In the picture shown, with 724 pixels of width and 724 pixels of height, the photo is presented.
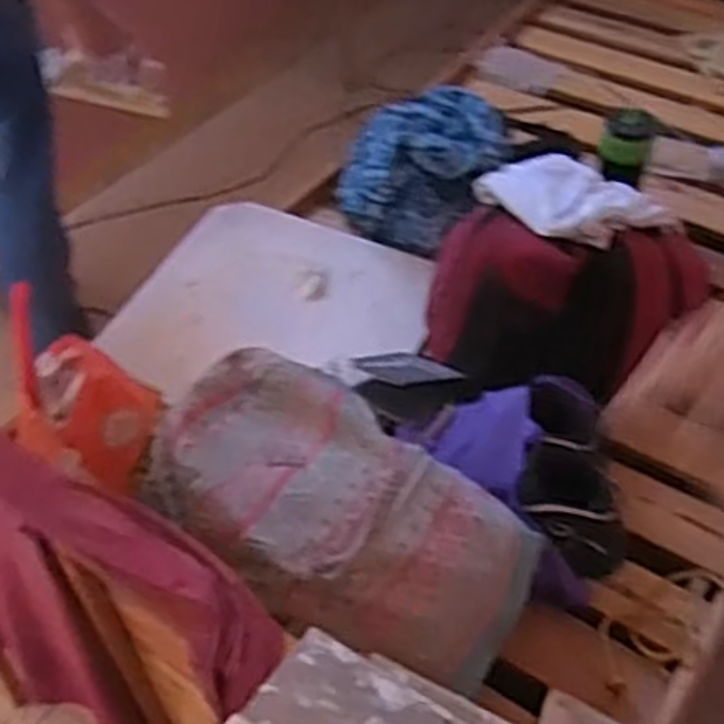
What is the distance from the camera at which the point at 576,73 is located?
2.374m

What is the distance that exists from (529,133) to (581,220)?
603mm

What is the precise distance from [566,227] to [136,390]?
1.990 feet

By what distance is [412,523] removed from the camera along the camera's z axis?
1.079 metres

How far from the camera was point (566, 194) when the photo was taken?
1.455 m

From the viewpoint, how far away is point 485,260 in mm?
1493

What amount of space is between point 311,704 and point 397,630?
307mm

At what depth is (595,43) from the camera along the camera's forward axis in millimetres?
2431

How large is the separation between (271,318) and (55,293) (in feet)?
1.850

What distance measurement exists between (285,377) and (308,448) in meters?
0.098

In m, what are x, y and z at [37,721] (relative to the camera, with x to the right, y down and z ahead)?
(-0.539, 0.594, 1.723)

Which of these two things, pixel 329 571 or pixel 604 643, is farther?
pixel 604 643

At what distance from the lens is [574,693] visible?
1.240m

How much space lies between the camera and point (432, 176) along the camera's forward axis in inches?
69.87

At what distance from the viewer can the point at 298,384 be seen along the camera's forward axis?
119.6cm

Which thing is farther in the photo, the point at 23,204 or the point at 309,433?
the point at 23,204

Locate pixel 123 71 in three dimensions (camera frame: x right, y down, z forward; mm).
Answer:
(-386, -471, 1633)

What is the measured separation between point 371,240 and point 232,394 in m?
0.645

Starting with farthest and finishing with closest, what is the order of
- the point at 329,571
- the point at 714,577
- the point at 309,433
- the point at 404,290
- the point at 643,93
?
the point at 643,93, the point at 404,290, the point at 714,577, the point at 309,433, the point at 329,571

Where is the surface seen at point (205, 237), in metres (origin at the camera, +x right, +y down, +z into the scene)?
(-0.271, -0.219, 1.763)

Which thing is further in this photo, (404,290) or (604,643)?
(404,290)

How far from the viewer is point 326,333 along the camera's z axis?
169.6 cm

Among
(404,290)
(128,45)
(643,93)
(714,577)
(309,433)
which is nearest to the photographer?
(309,433)
